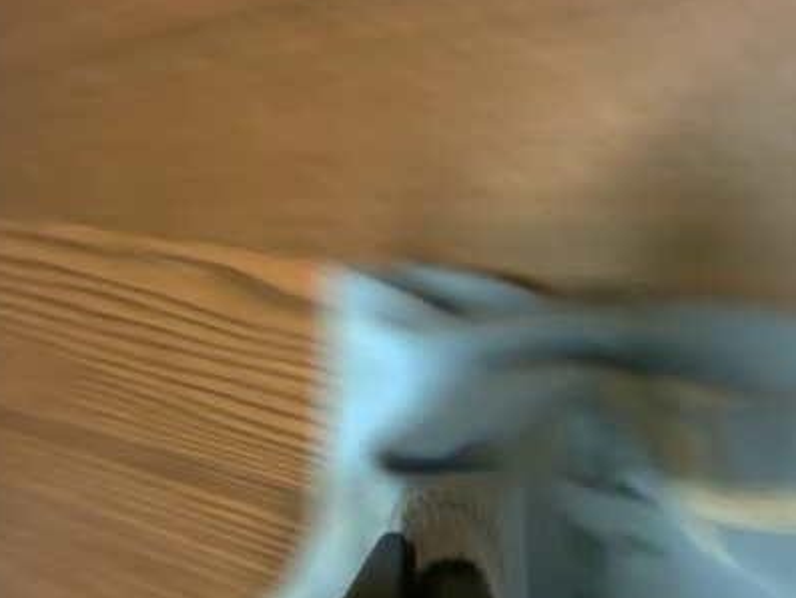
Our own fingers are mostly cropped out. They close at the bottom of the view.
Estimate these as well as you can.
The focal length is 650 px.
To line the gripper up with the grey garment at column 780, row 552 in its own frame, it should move 8.6 cm to the right and 4.0 cm down.
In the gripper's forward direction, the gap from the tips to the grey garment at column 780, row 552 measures 4.7 cm.
